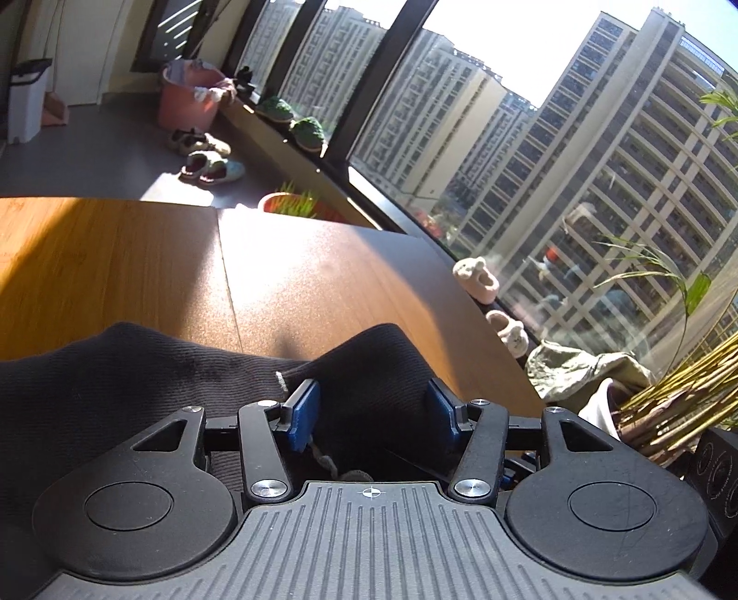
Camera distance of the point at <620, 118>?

Around 711 mm

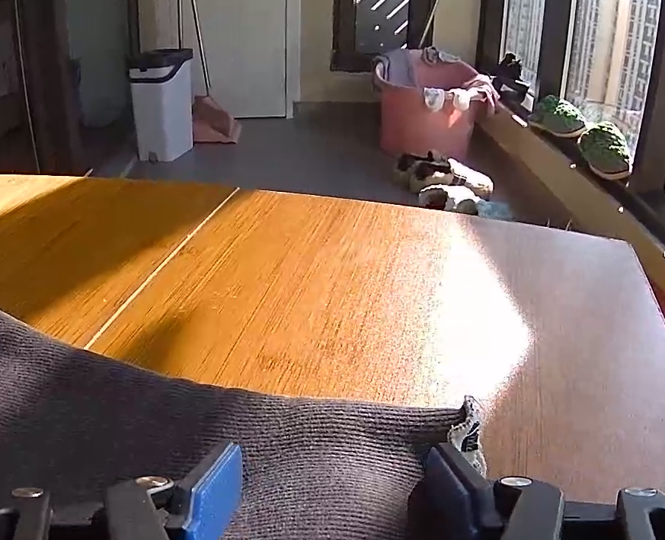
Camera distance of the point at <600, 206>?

Around 1276 mm

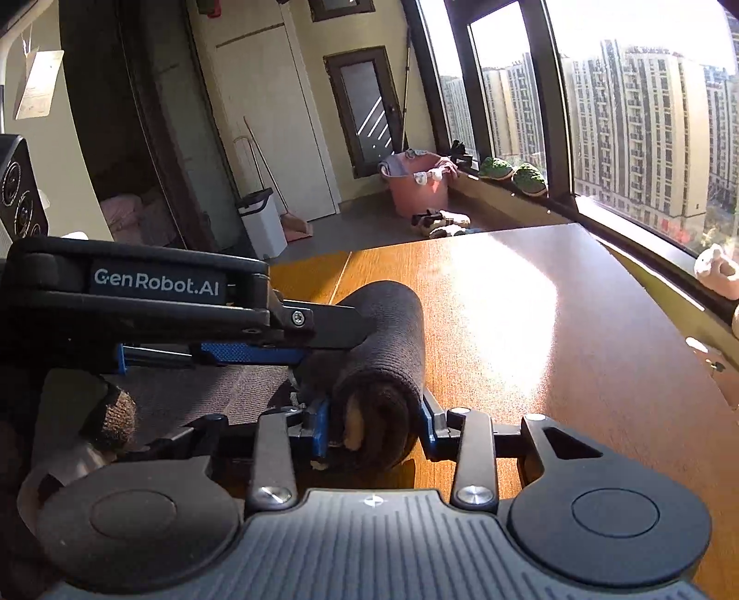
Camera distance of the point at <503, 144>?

Around 1528 mm

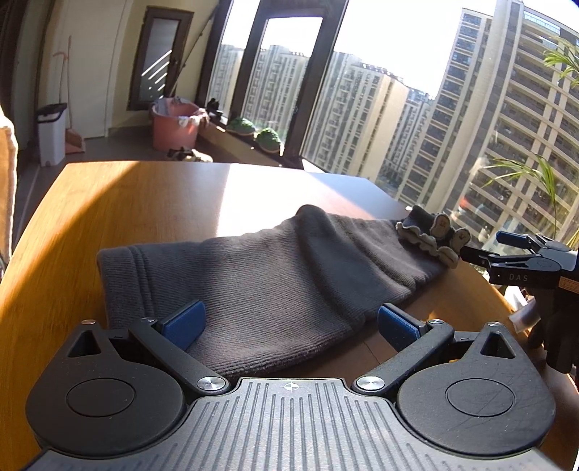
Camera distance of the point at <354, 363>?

Around 155 mm

